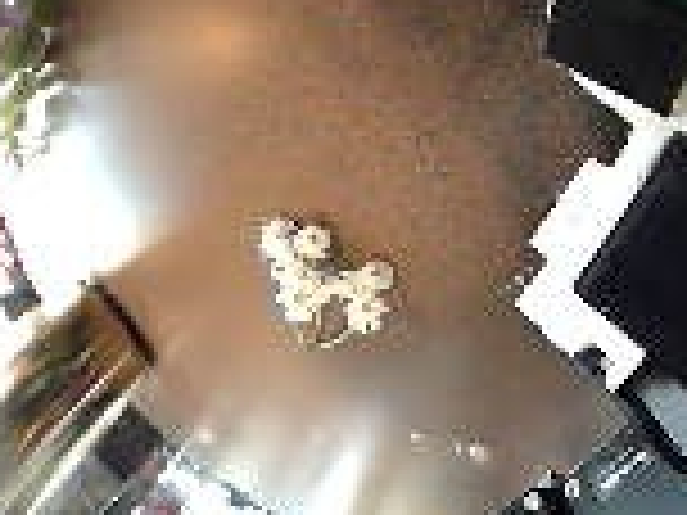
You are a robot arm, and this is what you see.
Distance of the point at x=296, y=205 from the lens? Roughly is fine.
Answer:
about 99 mm
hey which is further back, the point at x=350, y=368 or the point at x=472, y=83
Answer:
the point at x=350, y=368
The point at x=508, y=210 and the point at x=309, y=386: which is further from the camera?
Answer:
the point at x=309, y=386
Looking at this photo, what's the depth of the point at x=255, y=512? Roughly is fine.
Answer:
about 3820 mm
